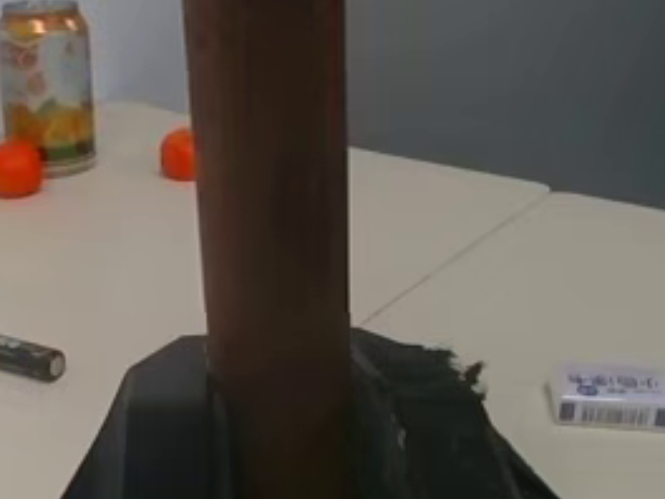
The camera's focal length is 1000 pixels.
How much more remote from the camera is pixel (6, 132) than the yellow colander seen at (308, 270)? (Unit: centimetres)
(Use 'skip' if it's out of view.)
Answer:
skip
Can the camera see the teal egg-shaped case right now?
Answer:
No
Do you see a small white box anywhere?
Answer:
Yes
